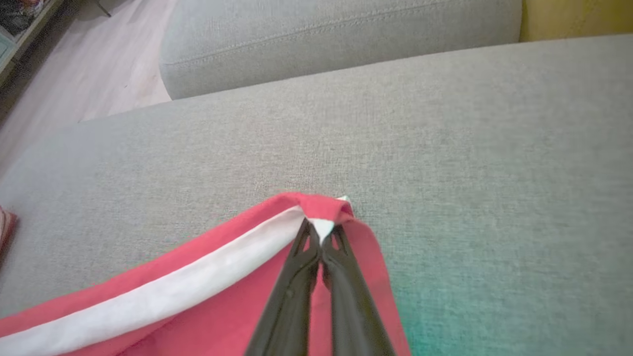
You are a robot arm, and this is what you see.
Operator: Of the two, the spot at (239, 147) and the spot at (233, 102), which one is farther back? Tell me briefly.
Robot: The spot at (233, 102) is the farther one.
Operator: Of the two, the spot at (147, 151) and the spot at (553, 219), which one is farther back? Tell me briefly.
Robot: The spot at (147, 151) is the farther one.
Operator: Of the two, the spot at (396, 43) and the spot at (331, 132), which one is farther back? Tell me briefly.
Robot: The spot at (396, 43) is the farther one.
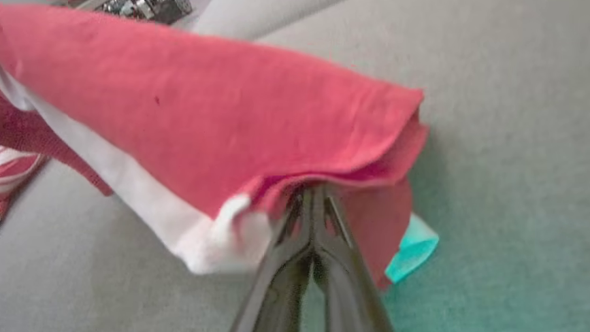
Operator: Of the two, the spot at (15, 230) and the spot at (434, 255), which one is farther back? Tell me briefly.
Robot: The spot at (15, 230) is the farther one.
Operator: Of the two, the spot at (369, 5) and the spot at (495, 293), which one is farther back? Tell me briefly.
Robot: The spot at (369, 5) is the farther one.
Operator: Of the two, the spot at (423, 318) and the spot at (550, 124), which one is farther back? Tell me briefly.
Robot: The spot at (550, 124) is the farther one.
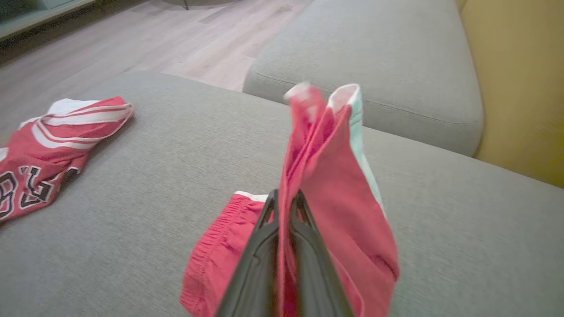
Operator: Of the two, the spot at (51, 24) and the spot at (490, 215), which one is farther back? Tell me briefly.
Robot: The spot at (51, 24) is the farther one.
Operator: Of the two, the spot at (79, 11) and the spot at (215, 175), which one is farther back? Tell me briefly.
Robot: The spot at (79, 11) is the farther one.
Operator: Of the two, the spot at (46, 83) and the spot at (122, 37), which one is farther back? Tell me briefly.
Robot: The spot at (122, 37) is the farther one.
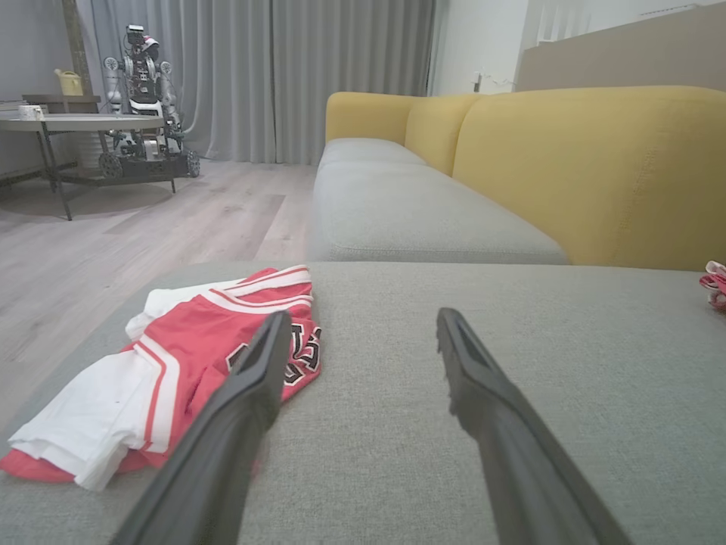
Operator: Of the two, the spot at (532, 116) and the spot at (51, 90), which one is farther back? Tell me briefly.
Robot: The spot at (51, 90) is the farther one.
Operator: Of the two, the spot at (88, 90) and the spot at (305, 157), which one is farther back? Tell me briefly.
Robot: The spot at (305, 157) is the farther one.
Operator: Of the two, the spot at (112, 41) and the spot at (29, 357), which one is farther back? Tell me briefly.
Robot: The spot at (112, 41) is the farther one.
